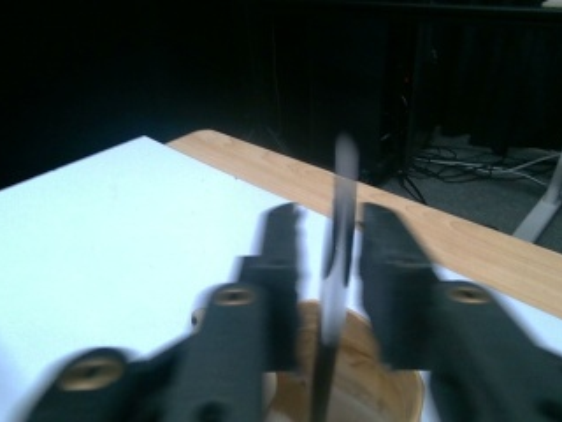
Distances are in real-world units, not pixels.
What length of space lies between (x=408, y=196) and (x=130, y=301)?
143.5 centimetres

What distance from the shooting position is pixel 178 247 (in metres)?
0.339

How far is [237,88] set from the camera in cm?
146.6

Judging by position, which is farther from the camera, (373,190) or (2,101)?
(2,101)

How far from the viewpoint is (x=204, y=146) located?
0.554 m

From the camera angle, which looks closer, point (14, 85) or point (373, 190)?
point (373, 190)

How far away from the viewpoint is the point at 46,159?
3.420ft

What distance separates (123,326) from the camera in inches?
10.64

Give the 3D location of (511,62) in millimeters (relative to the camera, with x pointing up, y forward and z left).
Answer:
(640, 1594, -996)

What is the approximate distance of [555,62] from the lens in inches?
59.49

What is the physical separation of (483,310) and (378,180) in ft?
5.278

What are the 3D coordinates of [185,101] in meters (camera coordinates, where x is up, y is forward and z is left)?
(0.377, 1.322, 0.327)

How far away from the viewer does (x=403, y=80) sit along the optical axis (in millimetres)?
1505

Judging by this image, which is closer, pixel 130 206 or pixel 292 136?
pixel 130 206

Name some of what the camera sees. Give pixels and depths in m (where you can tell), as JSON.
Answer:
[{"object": "thin dark stick", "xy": [345, 203]}, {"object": "pot", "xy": [369, 373], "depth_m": 0.167}]

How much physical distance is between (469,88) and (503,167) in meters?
0.409

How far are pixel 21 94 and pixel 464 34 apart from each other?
1695 millimetres

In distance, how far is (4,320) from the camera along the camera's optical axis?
0.924ft
